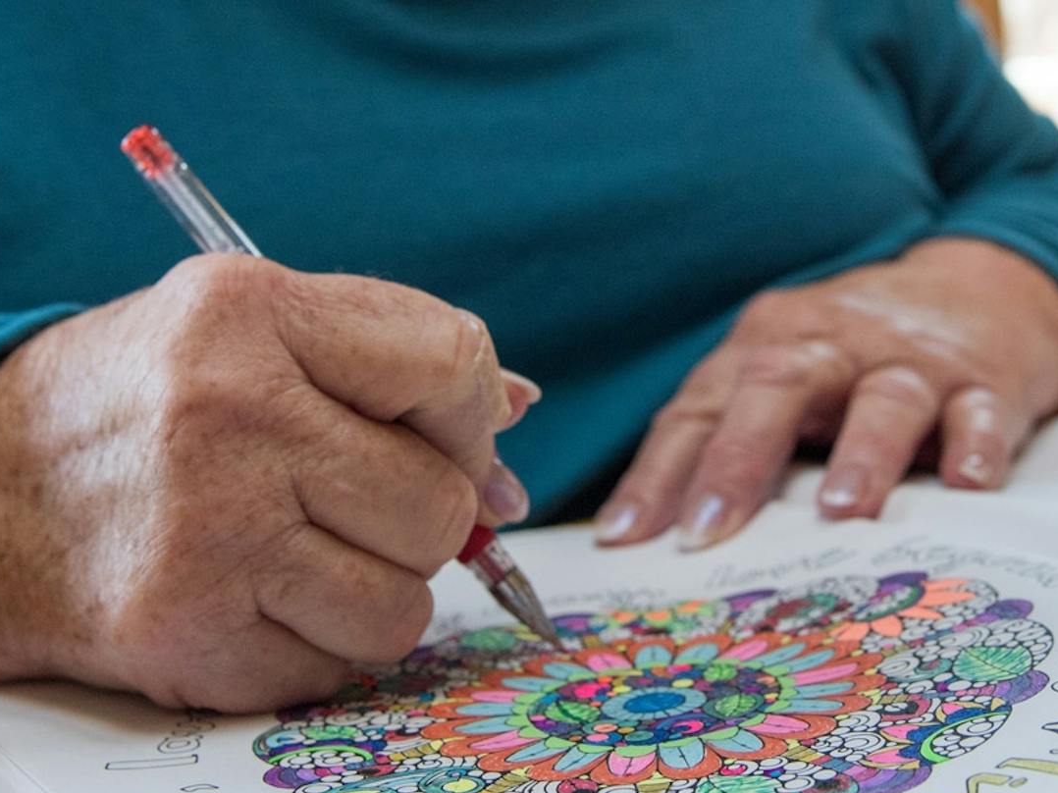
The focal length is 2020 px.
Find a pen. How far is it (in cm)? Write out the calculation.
Position in the image: (233, 239)
Endpoints: (132, 131), (560, 642)
Size in pixels = sqrt((560 - 132)**2 + (642 - 131)**2) = 667 px
Actual size ~ 13.8 cm
Distance = focal length * actual size / size in pixels = 2020 * 13.8 / 667 = 41.8 cm
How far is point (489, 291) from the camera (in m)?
0.573
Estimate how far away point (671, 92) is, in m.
0.611
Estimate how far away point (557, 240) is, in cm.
58.0
